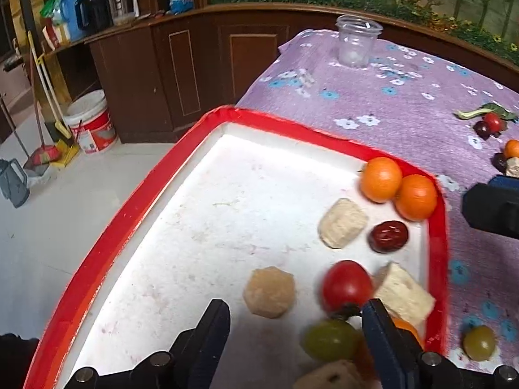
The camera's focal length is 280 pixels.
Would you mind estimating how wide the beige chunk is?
I'd put it at 2.7cm.

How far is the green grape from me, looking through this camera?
Approximately 12.9cm.

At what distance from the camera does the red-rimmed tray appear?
The red-rimmed tray sits about 13.3cm away.

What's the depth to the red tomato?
14.1cm from the camera.

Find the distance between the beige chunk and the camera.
Estimated at 14.2cm.

